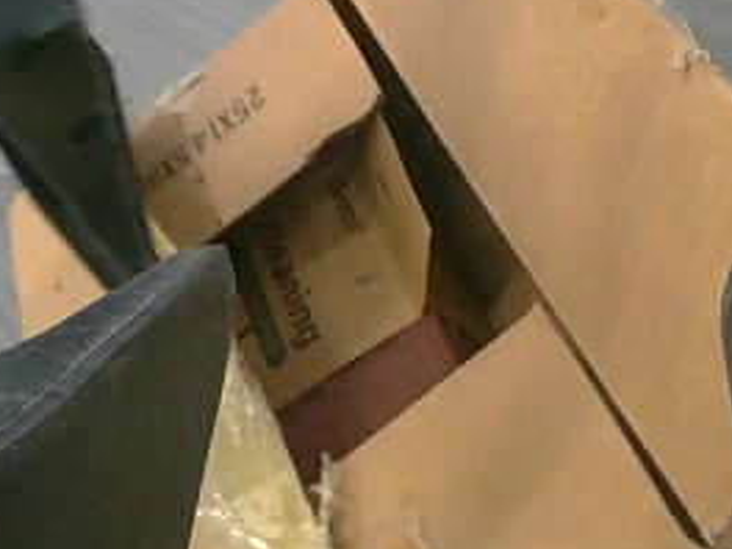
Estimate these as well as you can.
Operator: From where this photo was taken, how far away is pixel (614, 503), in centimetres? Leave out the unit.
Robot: 21.8
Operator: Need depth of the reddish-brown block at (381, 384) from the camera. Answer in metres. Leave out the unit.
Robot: 0.313
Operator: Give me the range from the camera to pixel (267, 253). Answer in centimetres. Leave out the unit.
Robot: 35.7
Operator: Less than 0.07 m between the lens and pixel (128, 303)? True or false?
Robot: False.
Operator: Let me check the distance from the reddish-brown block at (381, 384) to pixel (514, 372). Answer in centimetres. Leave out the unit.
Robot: 7.2
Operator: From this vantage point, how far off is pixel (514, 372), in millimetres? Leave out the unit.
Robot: 248
